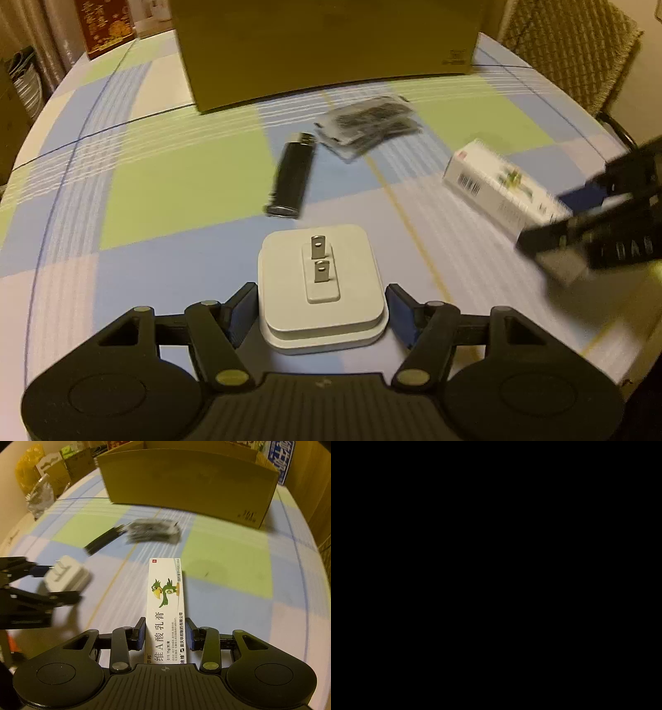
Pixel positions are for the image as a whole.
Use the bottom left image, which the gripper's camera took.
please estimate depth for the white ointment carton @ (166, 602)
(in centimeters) Approx. 14.2cm.
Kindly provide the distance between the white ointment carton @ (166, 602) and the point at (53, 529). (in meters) Approx. 0.358m.
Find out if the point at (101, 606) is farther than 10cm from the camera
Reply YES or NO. YES.
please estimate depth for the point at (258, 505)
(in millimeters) Approx. 207mm.
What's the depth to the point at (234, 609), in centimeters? Approx. 18.0cm.
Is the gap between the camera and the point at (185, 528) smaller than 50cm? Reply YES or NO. YES.
